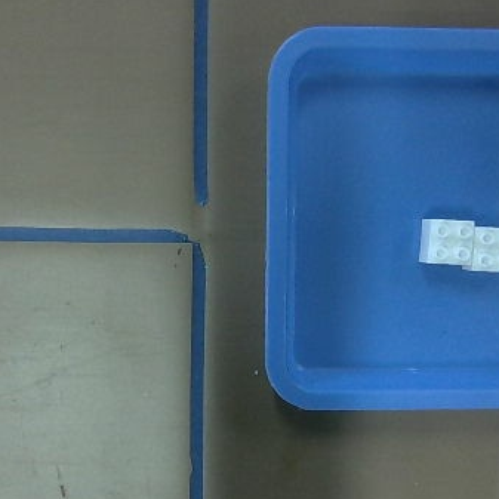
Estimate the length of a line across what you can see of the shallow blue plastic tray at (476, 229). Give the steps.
Actual size: about 26.4 cm
Opposite edges: (476, 30), (476, 406)
Size in pixels = 406 - 30 = 376 px
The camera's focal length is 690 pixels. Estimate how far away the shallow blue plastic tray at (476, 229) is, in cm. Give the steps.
Distance from the camera = focal length * actual size / size in pixels = 690 * 26.4 / 376 = 48.4 cm
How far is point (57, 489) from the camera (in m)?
0.525
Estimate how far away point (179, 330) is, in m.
0.515
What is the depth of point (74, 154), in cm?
49.6
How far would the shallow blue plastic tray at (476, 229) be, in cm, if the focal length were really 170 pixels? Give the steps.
Distance from the camera = focal length * actual size / size in pixels = 170 * 26.4 / 376 = 11.9 cm
